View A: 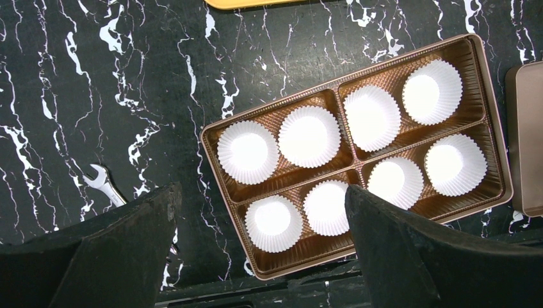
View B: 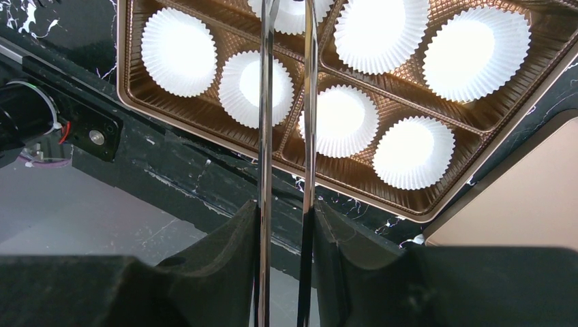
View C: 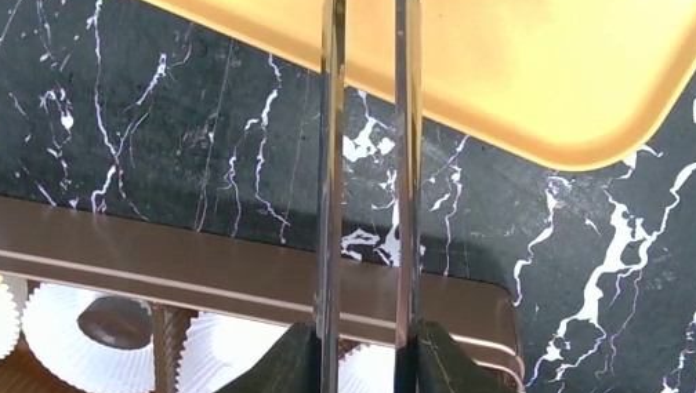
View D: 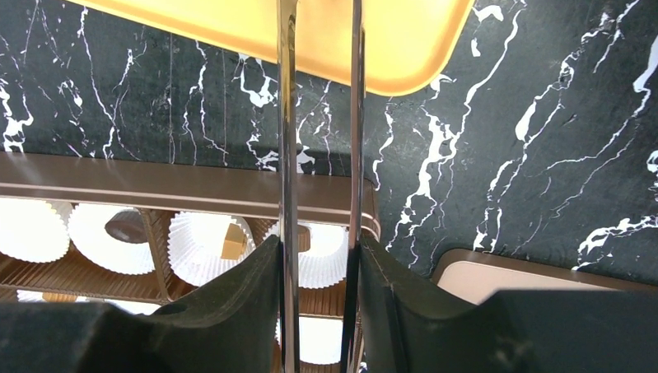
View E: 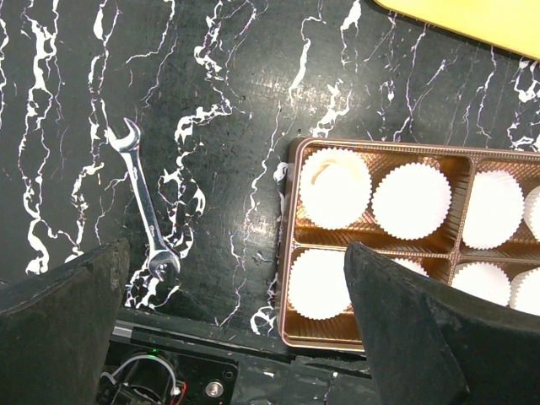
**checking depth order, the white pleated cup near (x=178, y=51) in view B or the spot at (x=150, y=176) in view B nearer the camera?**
The white pleated cup near (x=178, y=51) in view B.

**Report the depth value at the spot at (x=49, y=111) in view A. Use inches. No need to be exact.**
14 inches.

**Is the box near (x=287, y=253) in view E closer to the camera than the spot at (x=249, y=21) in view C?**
No.

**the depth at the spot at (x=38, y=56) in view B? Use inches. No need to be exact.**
13 inches.

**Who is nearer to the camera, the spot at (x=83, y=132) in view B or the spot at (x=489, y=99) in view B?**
The spot at (x=489, y=99) in view B.

